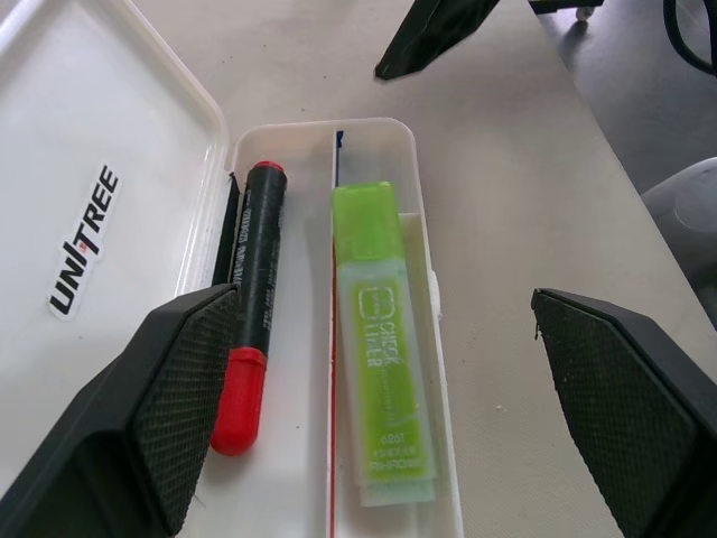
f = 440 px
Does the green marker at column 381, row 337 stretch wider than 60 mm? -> No
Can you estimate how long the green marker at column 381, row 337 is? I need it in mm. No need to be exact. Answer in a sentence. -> I'd say 113 mm.
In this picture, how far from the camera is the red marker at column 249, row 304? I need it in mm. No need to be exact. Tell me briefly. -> Maybe 164 mm.
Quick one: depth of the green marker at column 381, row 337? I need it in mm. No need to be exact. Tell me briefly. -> Somewhere near 152 mm.
